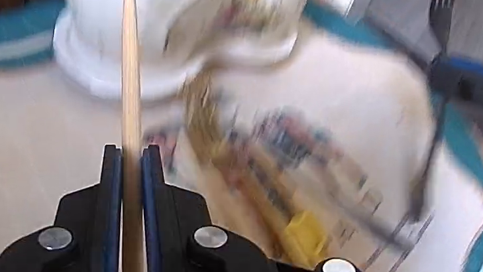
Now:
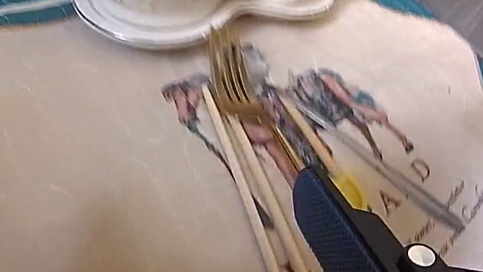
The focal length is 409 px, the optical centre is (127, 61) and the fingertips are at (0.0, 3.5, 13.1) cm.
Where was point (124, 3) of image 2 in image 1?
[107, 58]
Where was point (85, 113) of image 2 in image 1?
[74, 164]
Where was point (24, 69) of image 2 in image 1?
[12, 120]
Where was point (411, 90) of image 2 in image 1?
[365, 124]
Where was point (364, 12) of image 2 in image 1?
[323, 51]
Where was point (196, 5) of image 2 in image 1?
[173, 58]
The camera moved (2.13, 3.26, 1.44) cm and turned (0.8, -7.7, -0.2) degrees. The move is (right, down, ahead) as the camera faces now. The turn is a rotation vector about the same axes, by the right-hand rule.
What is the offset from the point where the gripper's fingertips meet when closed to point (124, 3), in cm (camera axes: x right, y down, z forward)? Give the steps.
Match in image 1: (107, 58)
Lens distortion: small
Corrected for the turn = (107, 58) rotated by (-0.8, 7.7, 0.2) degrees = (162, 64)
Disparity in y = 64 - 3 = 61 px
Pixels from centre = 64 - 61 = 3 px
Depth = (focal length × move down - pixels from centre × move ahead) / disparity = (409 × 3.26 - 3 × 1.44) / 61 = (1333.34 - 4.32) / 61 = 1329.02 / 61 = 21.8 cm
Right of the camera = (x - centre x) × depth / focal length = (124 - 127) × 21.8 / 409 = -0.2 cm
Down from the camera = (y - centre y) × depth / focal length = (3 - 61) × 21.8 / 409 = -3.1 cm
From the fingertips = (right, down, depth) - fingertips = (-0.2, -3.1, 21.8) - (0.0, 3.5, 13.1) = (-0.2, -6.6, 8.7) cm
Between the fingers? no
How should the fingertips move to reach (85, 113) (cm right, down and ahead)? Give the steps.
Match in image 1: (74, 164)
Lens distortion: small
Corrected for the turn = (74, 164) rotated by (-0.8, 7.7, 0.2) degrees = (129, 169)
Disparity in y = 169 - 113 = 56 px
Pixels from centre = 169 - 61 = 108 px
Depth = (focal length × move down - pixels from centre × move ahead) / disparity = (409 × 3.26 - 108 × 1.44) / 56 = (1333.34 - 155.52) / 56 = 1177.82 / 56 = 21.0 cm
Right of the camera = (x - centre x) × depth / focal length = (85 - 127) × 21.0 / 409 = -2.2 cm
Down from the camera = (y - centre y) × depth / focal length = (113 - 61) × 21.0 / 409 = 2.7 cm
From the fingertips = (right, down, depth) - fingertips = (-2.2, 2.7, 21.0) - (0.0, 3.5, 13.1) = (-2.2, -0.8, 7.9) cm
Between the fingers? no
